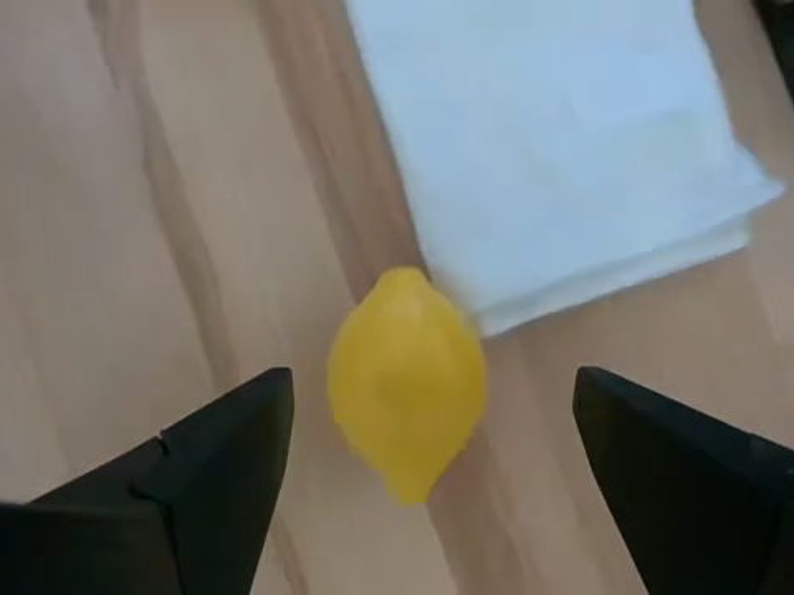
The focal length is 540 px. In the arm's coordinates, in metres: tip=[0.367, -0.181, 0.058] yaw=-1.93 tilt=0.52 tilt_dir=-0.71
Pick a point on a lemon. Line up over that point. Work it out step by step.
Lemon: pixel (407, 384)
Spot straight below the gripper: (402, 391)
Error right in the picture: about 0.002 m
Error up in the picture: about 0.002 m
Picture right, in the arm's axes = (cos(yaw), sin(yaw)) = (cos(-1.93), sin(-1.93)) = (-0.352, -0.936)
Picture up, in the arm's axes = (-sin(yaw), cos(yaw)) = (0.936, -0.352)
Move = error right * picture right + error up * picture up = 0.002 * (-0.352, -0.936) + 0.002 * (0.936, -0.352) = (0.001, -0.003) m
Goal = tip + move = (0.367, -0.181) + (0.001, -0.003) = (0.368, -0.184) m
Length of the move = sqrt(0.001^2 + (-0.003)^2) = 0.003 m
Already lined up (within 0.02 m)? 0.003 < 0.02, so yes
